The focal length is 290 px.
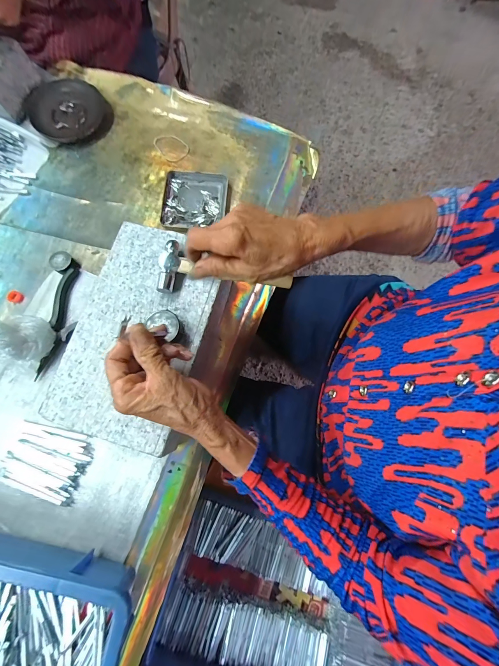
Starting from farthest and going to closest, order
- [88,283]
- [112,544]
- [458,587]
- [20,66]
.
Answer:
[20,66] > [88,283] > [112,544] > [458,587]

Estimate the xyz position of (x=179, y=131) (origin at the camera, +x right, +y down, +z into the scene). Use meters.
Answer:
(-0.118, -0.339, 0.485)

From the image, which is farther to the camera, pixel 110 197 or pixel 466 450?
pixel 110 197

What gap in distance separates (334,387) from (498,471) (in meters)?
0.200

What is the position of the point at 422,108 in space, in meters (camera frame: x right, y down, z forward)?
(0.695, -0.902, 1.157)

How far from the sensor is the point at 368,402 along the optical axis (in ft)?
0.978

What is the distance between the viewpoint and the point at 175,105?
19.01 inches

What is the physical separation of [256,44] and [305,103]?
447 millimetres

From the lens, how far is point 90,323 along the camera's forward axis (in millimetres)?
327

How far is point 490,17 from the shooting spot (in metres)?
1.253

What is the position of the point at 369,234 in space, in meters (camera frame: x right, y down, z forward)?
(0.115, -0.095, 0.276)

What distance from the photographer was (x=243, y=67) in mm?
1288

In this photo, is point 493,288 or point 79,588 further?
point 79,588

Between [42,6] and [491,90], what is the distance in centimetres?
154.0

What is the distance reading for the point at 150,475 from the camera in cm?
35.9

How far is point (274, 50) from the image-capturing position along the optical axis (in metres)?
1.312

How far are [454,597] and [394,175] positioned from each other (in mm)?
1264

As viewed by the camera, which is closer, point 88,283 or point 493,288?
point 493,288

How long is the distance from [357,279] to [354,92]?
1180mm

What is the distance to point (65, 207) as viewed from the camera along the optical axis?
17.90 inches

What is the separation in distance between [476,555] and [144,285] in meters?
0.355

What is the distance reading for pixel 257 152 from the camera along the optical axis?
47.3cm

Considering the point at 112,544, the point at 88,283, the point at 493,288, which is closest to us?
the point at 493,288
